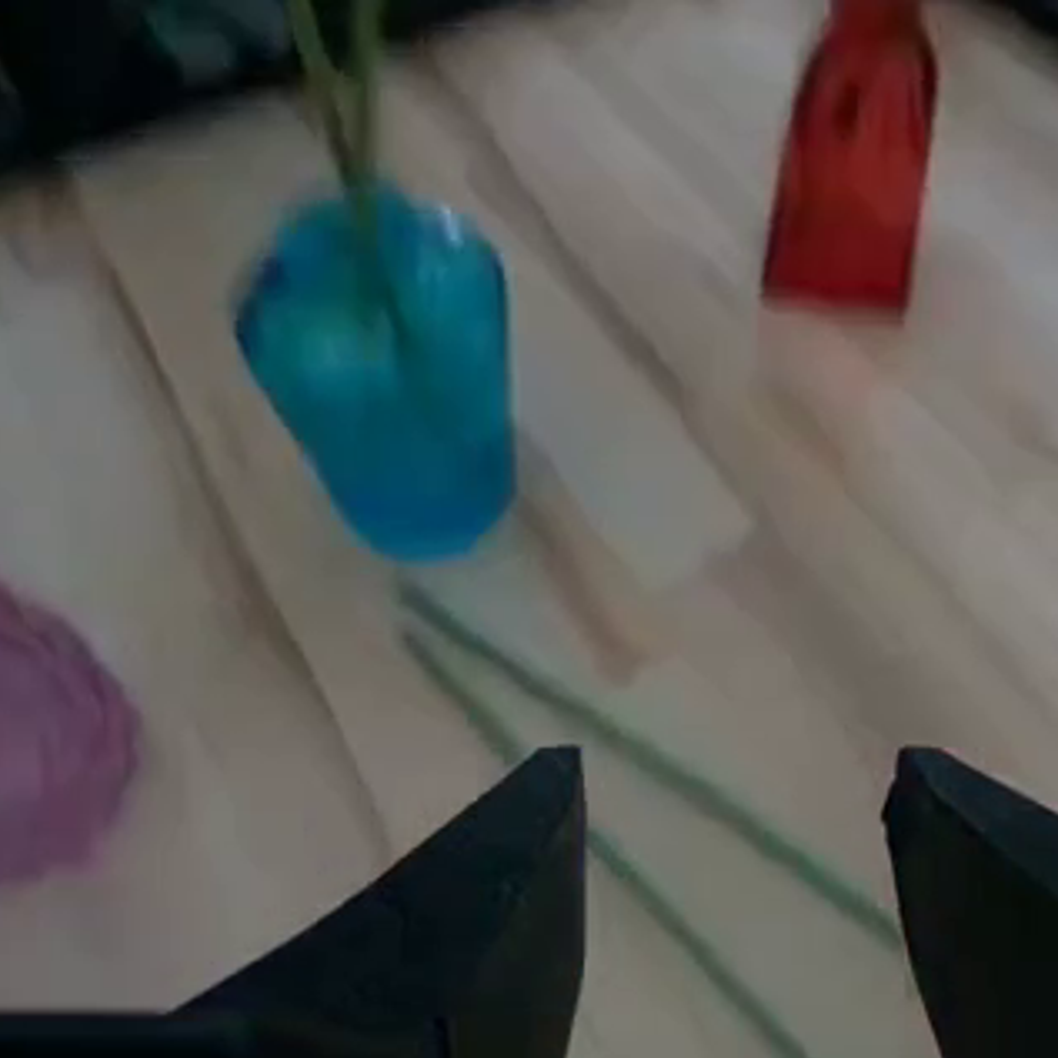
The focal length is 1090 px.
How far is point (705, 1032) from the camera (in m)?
0.244
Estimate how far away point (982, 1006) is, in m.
0.083
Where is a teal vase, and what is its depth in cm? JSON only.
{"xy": [375, 338], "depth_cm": 26.2}
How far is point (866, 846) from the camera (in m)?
0.267
